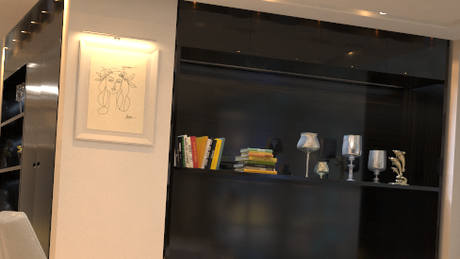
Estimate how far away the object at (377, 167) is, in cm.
732.5
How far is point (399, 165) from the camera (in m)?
7.046
